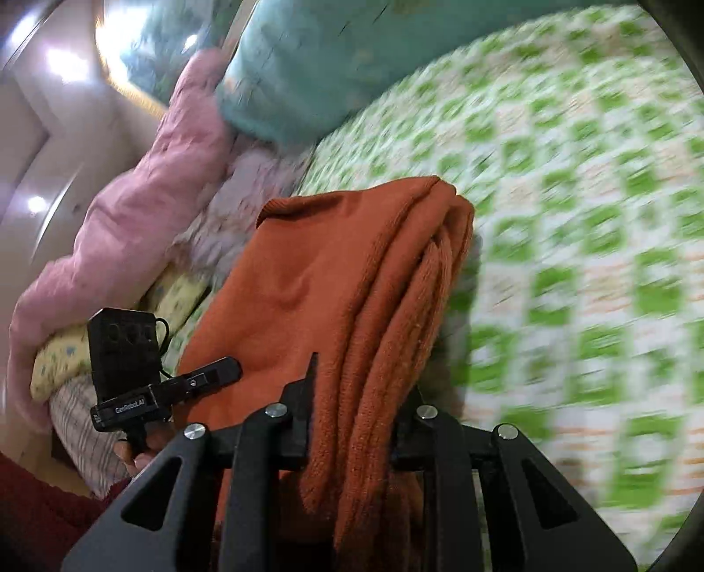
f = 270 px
Question: I'd like to know the distance between the pink padded jacket at pixel column 132, row 198 and point column 504, row 215. Report lengths in metres.
Answer: 0.810m

Question: how far between point column 484, row 289 and point column 263, row 154
Report lengths in metres.
Answer: 0.655m

Question: Looking at this photo, what's the depth of the pink padded jacket at pixel column 132, row 198? Report lengths in metres.
Answer: 0.527m

Question: In three-dimensional space, how far apart are point column 353, row 371 and point column 494, row 341? Report lengths in metres.
Answer: 0.116m

Question: What's the distance from my viewpoint to point column 504, row 215? Report lengths in metres.
Answer: 0.197m

Question: what depth is point column 552, row 269 at
Report lengths in metres.
Answer: 0.151m

